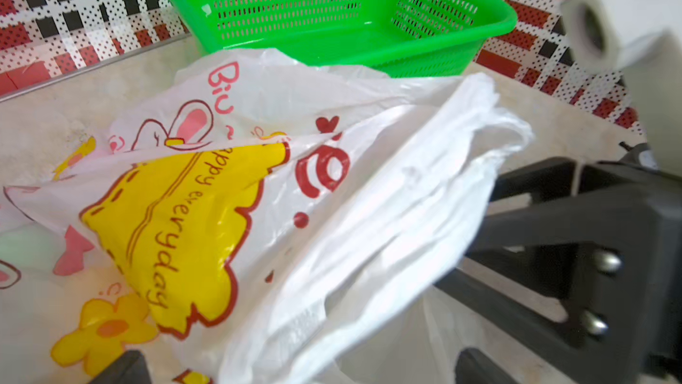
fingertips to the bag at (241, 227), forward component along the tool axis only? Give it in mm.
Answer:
32 millimeters.
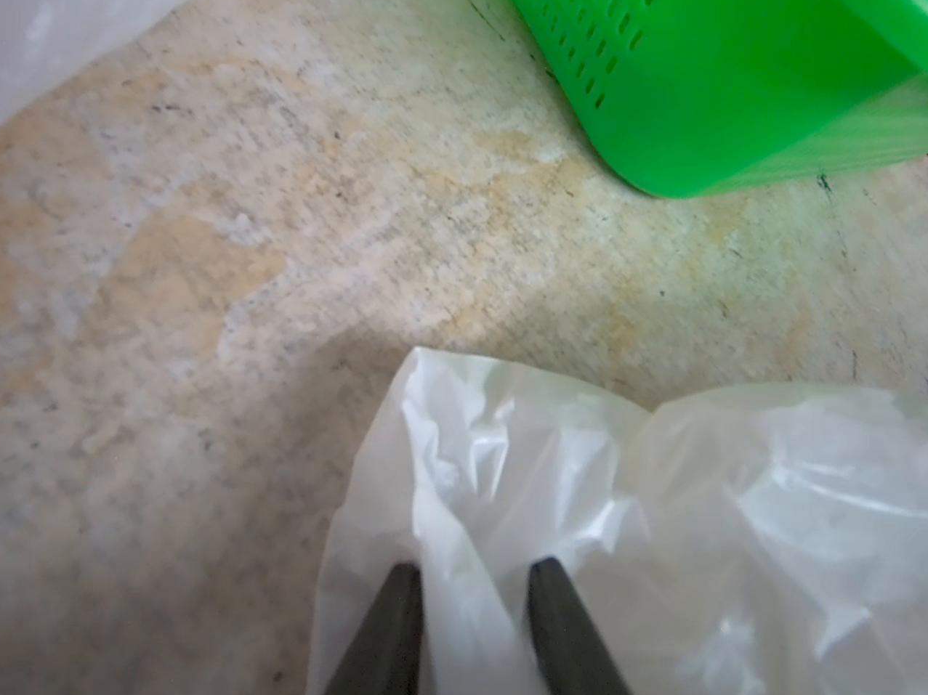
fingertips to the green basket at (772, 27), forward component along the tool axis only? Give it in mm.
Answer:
80 millimeters.
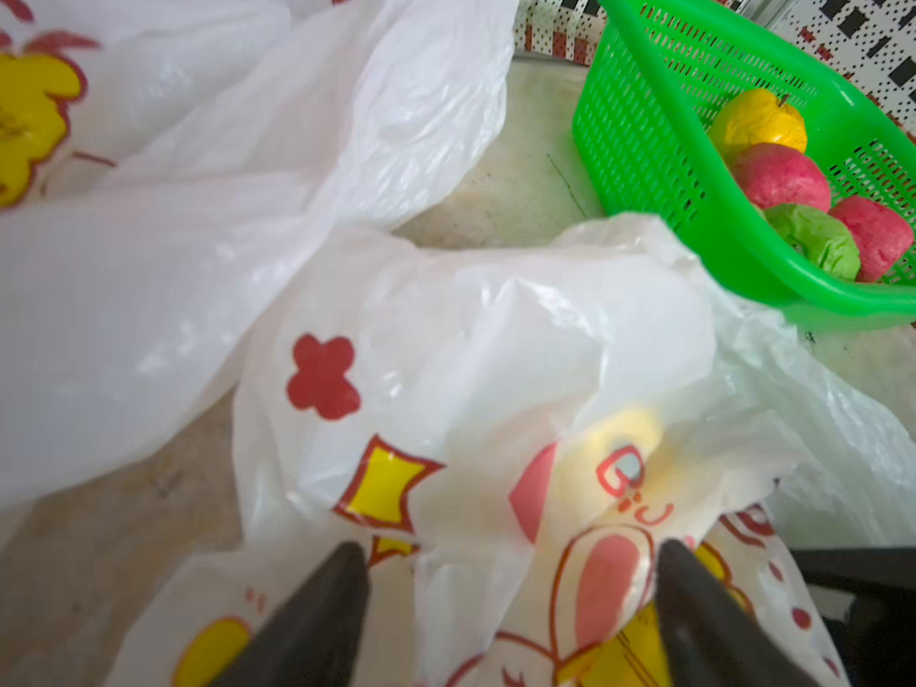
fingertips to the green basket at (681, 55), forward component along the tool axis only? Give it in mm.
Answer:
349 millimeters.
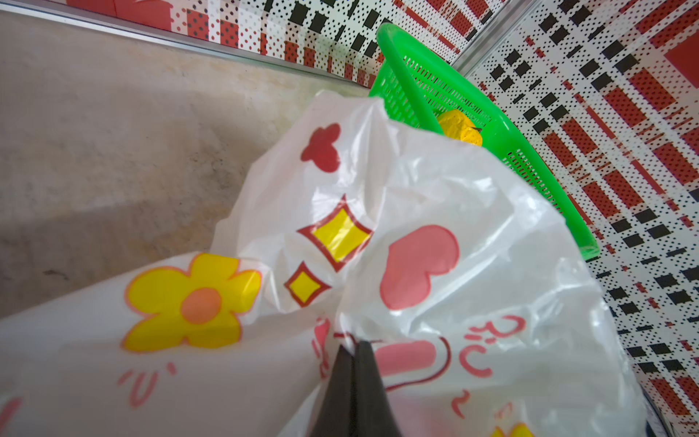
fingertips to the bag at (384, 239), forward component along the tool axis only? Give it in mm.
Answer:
14 millimeters.
